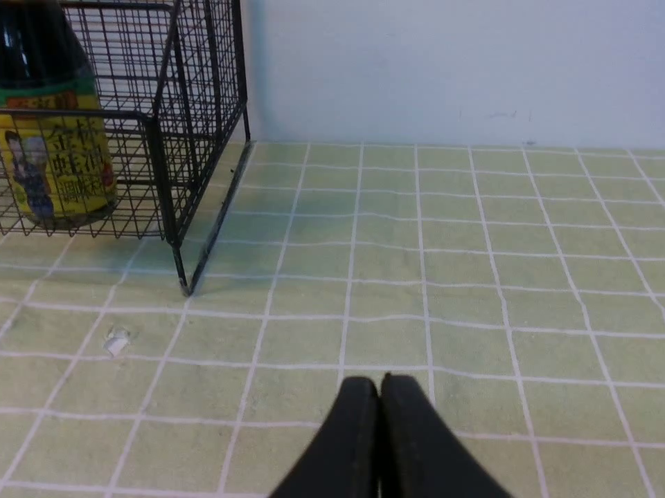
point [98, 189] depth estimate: 38 centimetres
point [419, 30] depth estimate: 53 centimetres
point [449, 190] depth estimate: 51 centimetres
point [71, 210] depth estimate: 38 centimetres
